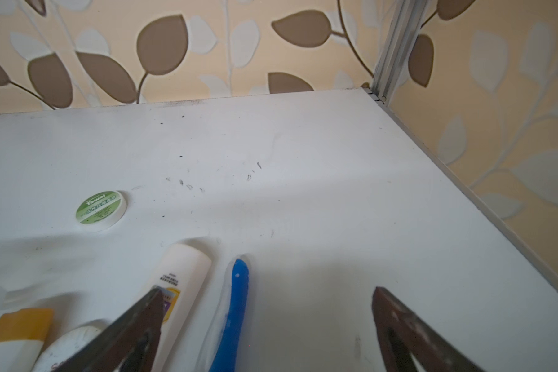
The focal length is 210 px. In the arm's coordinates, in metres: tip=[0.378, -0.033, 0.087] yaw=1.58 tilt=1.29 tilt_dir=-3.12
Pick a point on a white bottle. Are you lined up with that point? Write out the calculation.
White bottle: at (180, 272)
Where the gripper would land if it went straight down: (268, 345)
Offset right in the picture ≈ -0.076 m
Offset up in the picture ≈ 0.047 m
Picture right, in the arm's axes = (cos(yaw), sin(yaw)) = (cos(1.58), sin(1.58)) = (-0.009, 1.000)
Picture up, in the arm's axes = (-sin(yaw), cos(yaw)) = (-1.000, -0.009)
Move = offset right × picture right + offset up × picture up = -0.076 × (-0.009, 1.000) + 0.047 × (-1.000, -0.009) = (-0.046, -0.076) m
New position = tip + move = (0.378, -0.033) + (-0.046, -0.076) = (0.332, -0.109) m
Length of the move = √((-0.046)² + (-0.076)²) = 0.089 m
Lined up (within 0.02 m)? 0.089 ≥ 0.02, so no
